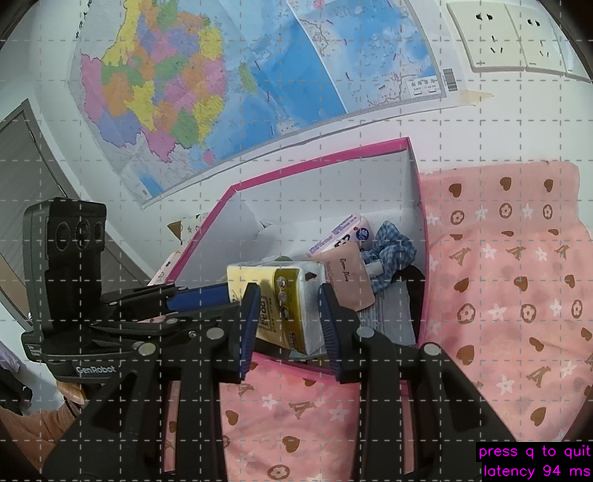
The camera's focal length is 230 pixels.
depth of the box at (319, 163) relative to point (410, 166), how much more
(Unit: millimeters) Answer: 52mm
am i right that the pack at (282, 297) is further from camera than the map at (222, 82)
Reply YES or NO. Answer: NO
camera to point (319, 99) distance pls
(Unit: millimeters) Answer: 255mm
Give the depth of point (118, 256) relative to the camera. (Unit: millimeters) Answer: 1205mm
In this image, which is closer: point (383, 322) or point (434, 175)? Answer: point (383, 322)
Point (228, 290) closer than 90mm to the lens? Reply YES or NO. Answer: NO
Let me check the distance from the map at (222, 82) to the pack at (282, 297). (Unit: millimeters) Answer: 320mm
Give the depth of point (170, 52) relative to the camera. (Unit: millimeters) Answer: 257mm
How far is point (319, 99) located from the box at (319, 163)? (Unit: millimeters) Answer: 87mm
